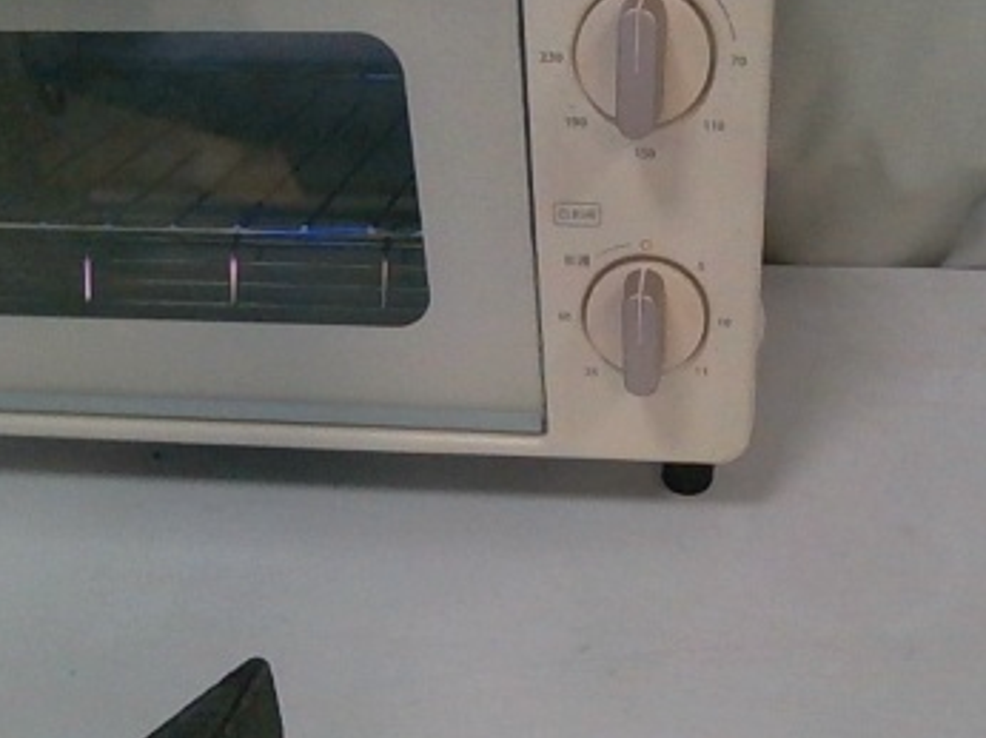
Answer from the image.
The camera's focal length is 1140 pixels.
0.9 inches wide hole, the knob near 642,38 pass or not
no

